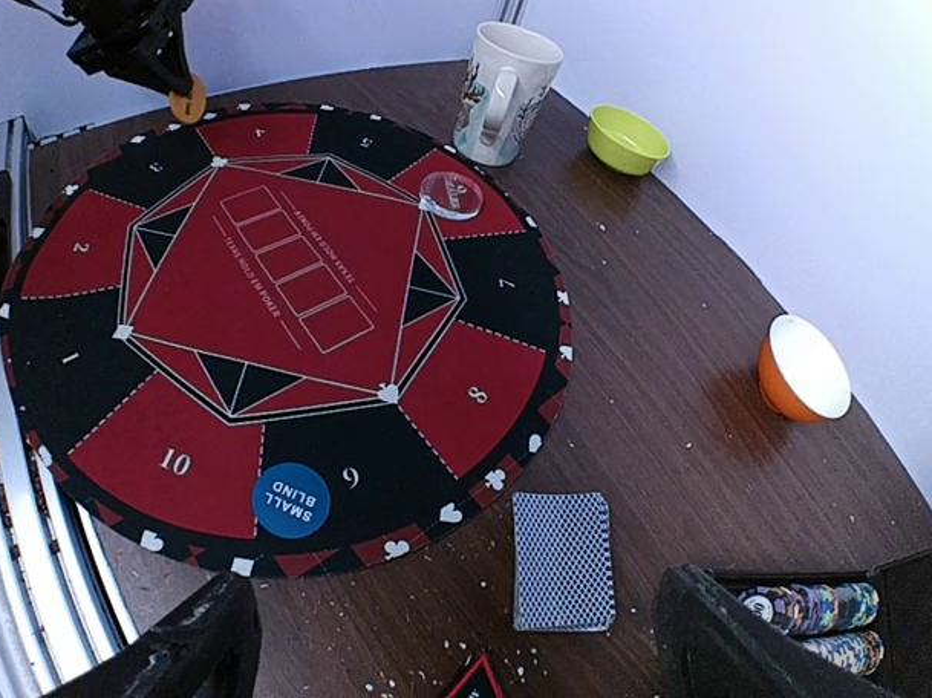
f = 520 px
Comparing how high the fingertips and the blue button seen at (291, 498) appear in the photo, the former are lower.
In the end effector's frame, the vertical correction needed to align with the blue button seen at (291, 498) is 0.124 meters down.
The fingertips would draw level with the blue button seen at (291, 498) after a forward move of 0.165 meters.
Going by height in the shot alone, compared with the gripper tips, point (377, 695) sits lower.
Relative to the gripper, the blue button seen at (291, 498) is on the left.
